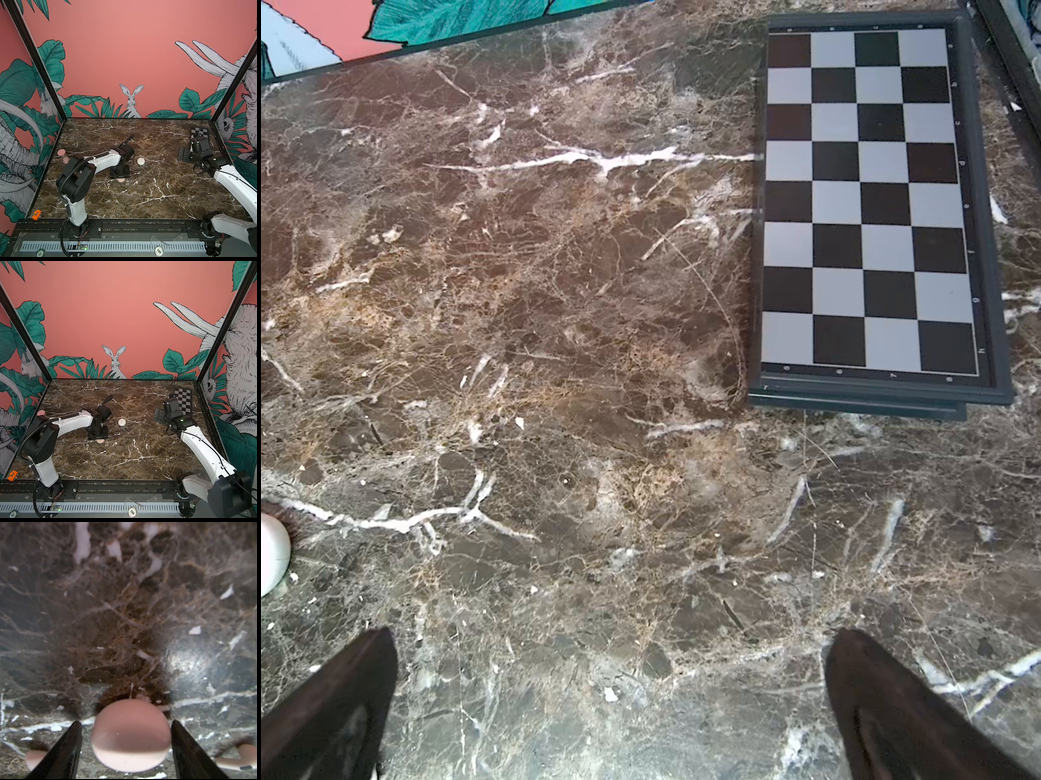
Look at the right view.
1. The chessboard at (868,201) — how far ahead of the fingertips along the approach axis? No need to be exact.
That'd be 0.22 meters.
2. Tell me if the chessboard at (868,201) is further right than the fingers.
Yes
